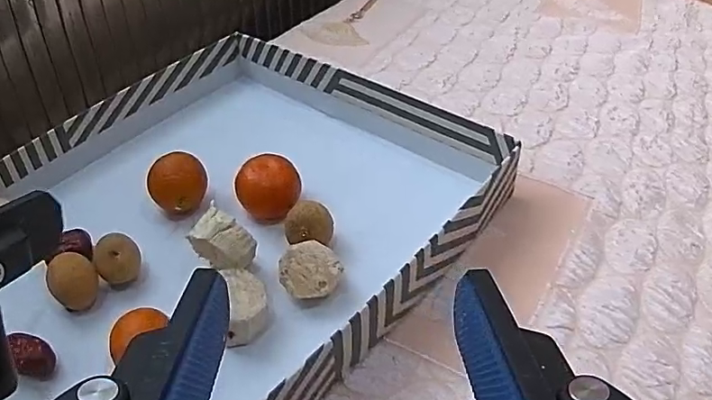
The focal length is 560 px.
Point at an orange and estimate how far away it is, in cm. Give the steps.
Position in the image: (265, 185)
Opposite edges: (247, 211), (287, 160)
Size in the image = √((287 − 247)² + (211 − 160)²) = 65 px
Real size ≈ 3.3 cm
Distance from the camera = focal length × real size / size in the image = 560 × 3.3 / 65 = 28.4 cm
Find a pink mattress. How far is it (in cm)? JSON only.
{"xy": [690, 294], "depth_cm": 22.3}
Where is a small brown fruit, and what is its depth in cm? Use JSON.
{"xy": [305, 221], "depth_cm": 25.6}
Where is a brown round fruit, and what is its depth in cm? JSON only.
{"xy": [114, 258], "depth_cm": 24.2}
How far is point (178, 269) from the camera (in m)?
0.26
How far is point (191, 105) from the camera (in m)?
0.38
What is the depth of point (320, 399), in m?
0.20
